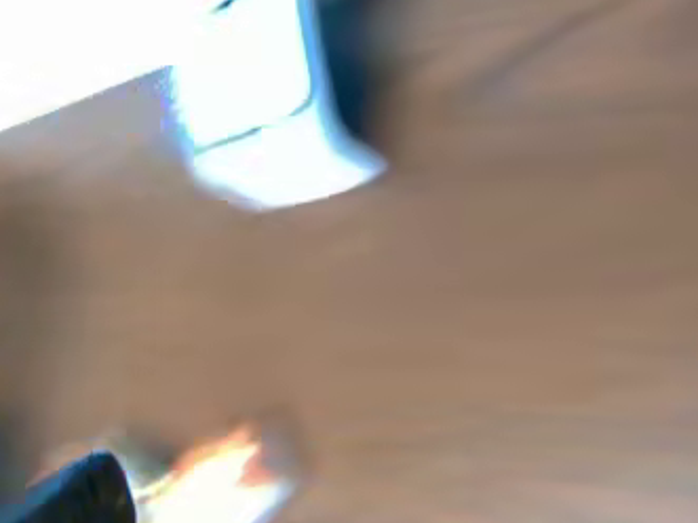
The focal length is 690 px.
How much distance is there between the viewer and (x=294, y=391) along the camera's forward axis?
17.29 inches

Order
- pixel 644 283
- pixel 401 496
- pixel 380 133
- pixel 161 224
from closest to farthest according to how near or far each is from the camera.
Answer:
pixel 644 283 → pixel 401 496 → pixel 380 133 → pixel 161 224

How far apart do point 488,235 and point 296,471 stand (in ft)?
0.62

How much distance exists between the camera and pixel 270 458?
0.45 meters

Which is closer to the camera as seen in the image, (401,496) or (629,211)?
(629,211)

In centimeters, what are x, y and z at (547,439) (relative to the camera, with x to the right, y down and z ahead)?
(9.3, 8.4, 31.4)

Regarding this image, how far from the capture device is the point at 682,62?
0.961ft

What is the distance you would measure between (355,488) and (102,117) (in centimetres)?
46.1

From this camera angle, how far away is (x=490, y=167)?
36.0 cm

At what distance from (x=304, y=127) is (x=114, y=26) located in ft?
0.86

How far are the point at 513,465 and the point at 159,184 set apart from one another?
392 mm

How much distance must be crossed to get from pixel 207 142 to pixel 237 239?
9.4 cm

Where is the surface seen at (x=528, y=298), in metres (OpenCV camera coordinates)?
(0.089, 0.018, 0.332)

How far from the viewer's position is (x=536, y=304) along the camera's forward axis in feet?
1.08

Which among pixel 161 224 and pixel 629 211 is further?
pixel 161 224

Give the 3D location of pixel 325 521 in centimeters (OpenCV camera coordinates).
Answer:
(-1.2, 15.0, 40.5)

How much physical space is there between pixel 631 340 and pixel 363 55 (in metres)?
0.26

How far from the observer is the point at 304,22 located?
39.2 cm

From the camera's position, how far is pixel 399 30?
1.397ft

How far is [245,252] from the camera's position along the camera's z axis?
1.629ft

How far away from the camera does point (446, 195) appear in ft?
1.24

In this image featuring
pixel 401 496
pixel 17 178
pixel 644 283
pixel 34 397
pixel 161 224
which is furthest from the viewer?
pixel 17 178

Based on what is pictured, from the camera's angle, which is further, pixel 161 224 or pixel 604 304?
pixel 161 224
